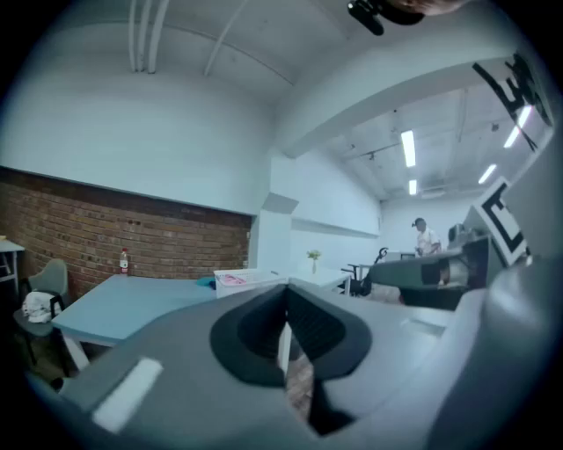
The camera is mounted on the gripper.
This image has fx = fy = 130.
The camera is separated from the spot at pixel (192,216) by 1.08 meters.
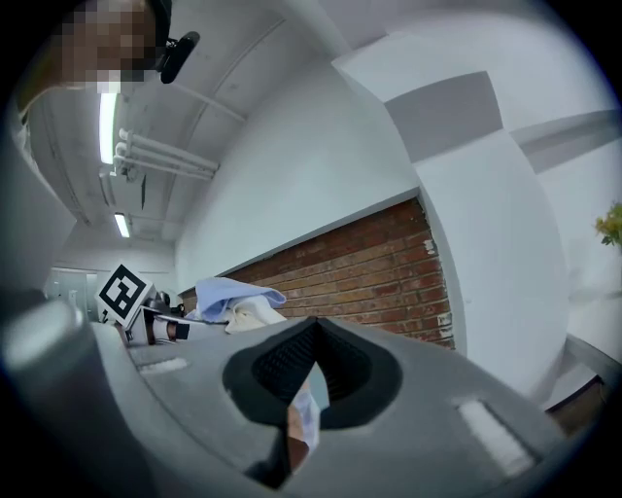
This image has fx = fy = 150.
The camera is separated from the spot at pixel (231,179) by 1.29 meters.
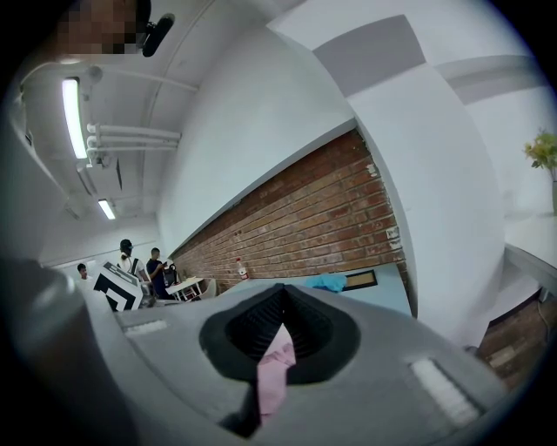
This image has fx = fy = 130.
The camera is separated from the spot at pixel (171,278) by 2.47 meters.
